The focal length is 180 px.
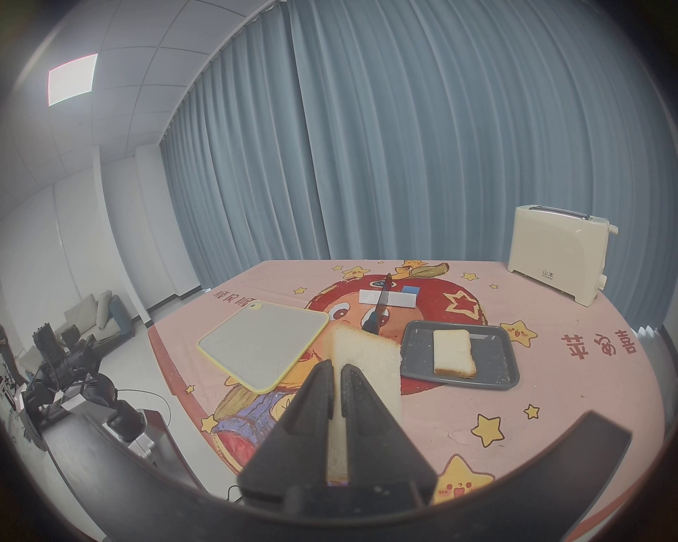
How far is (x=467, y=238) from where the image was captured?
82.5 cm

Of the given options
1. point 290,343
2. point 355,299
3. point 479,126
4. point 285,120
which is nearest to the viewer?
point 290,343

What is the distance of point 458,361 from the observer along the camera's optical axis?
185mm

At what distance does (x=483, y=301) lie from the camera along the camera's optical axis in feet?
0.953

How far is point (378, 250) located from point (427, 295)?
0.796 m

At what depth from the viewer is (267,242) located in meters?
1.568

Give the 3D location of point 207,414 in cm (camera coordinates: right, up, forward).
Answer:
(-18.0, -19.7, 17.7)

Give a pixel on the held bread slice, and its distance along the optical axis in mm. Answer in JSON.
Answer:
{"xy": [368, 370], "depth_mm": 93}

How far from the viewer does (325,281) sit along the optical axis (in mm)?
520

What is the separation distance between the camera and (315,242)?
1263 mm

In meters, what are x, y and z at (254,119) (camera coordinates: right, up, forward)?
(-0.635, 1.145, 1.053)

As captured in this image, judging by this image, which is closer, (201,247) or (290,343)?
(290,343)

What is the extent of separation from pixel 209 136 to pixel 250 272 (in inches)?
71.44

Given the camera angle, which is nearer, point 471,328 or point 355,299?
point 471,328

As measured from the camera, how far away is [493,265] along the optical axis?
40.3 cm

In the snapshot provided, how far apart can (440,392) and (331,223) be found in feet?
3.563

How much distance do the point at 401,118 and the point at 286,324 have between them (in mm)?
1043

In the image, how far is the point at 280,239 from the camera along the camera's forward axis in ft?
4.879
